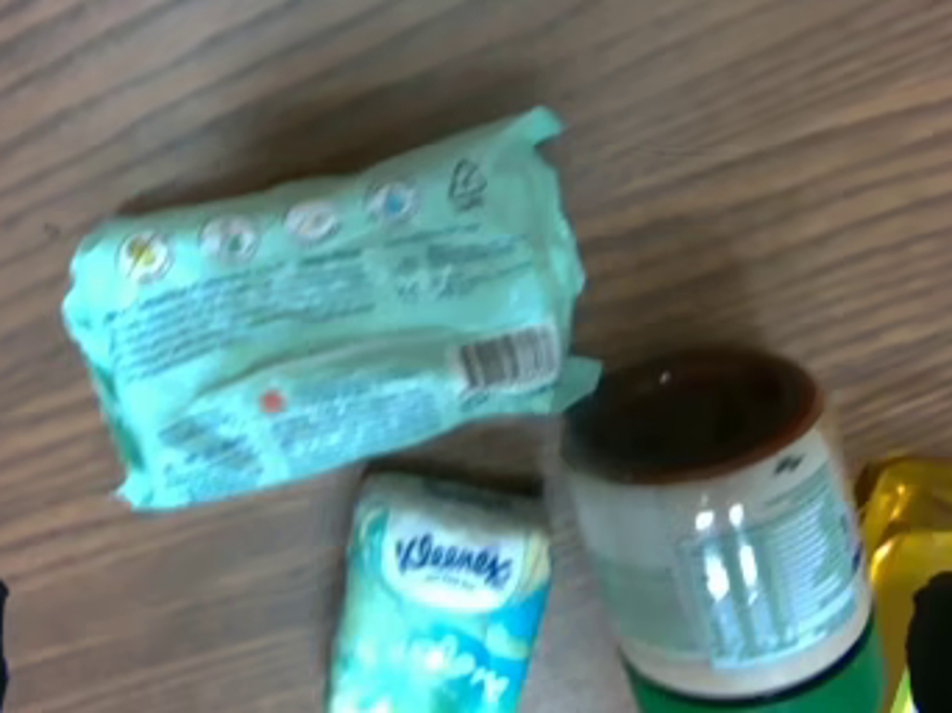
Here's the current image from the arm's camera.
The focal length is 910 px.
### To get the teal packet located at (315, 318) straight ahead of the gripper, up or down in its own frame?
To aim directly at the teal packet located at (315, 318), the end effector must shift, in its own frame, down.

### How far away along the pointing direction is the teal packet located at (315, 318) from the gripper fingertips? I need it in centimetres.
The along-axis distance from the fingertips to the teal packet located at (315, 318) works out to 12.1 cm.

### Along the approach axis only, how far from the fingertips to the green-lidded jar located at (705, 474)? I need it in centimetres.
Along the gripper's pointing direction, the green-lidded jar located at (705, 474) lies ahead of the fingertips by 8.7 cm.

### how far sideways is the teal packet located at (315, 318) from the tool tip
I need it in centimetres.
The arm's lateral step to align the jaws with the teal packet located at (315, 318) is 4.0 cm to the left.

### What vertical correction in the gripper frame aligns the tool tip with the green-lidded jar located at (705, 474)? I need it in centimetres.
The TCP, moving up or down in gripper coordinates to center on the green-lidded jar located at (705, 474), needs to go 4.6 cm down.

